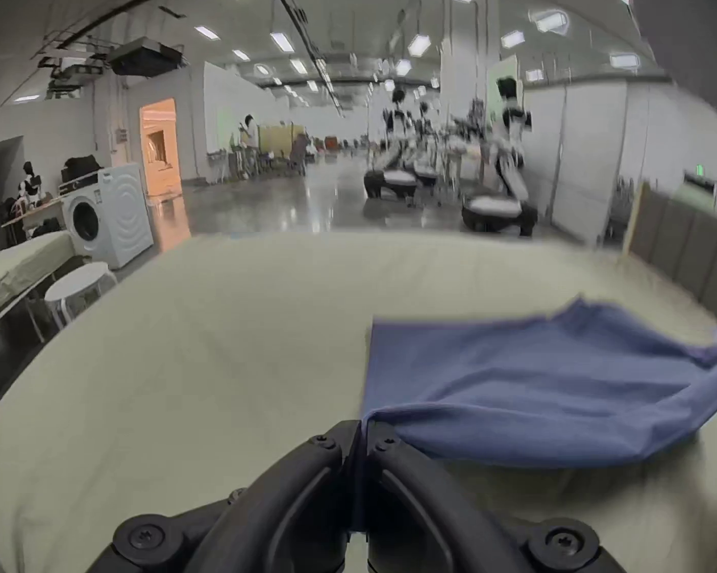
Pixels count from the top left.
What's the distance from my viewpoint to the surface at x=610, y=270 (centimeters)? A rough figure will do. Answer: Approximately 78 centimeters.
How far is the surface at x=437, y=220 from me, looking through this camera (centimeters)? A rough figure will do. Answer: It's about 302 centimeters away.
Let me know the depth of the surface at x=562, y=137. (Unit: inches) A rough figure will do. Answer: It's about 103 inches away.
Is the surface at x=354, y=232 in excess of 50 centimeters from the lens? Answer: yes
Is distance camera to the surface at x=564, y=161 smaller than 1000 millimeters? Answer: no
